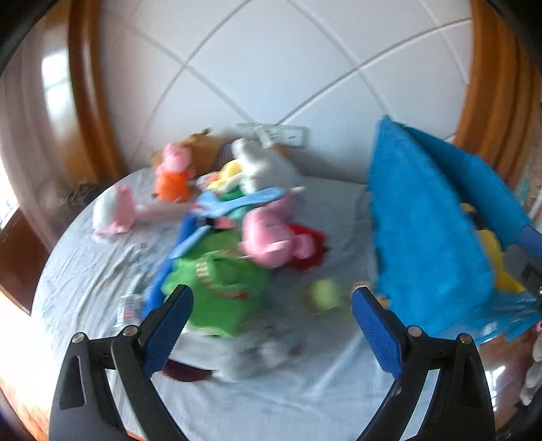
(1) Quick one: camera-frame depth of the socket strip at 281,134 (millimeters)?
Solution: 703 mm
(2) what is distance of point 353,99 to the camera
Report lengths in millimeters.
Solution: 574 mm
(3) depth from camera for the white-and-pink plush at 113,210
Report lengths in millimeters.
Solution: 468 mm
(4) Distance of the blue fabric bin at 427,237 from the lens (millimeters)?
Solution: 219 mm
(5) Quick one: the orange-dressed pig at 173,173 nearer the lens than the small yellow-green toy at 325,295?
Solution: nope
